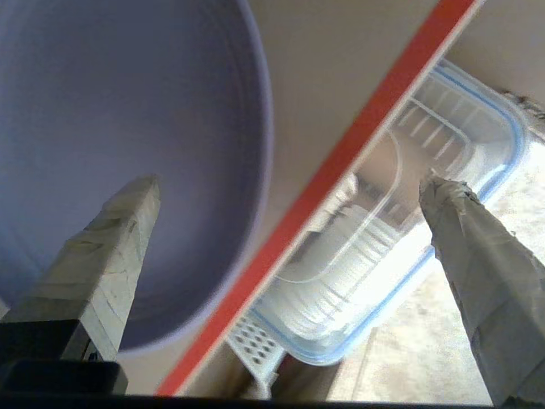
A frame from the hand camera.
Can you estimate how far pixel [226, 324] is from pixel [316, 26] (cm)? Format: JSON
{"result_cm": 13.5}
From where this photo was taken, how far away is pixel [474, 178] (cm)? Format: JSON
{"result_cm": 30.1}
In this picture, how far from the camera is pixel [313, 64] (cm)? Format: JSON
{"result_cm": 14.5}
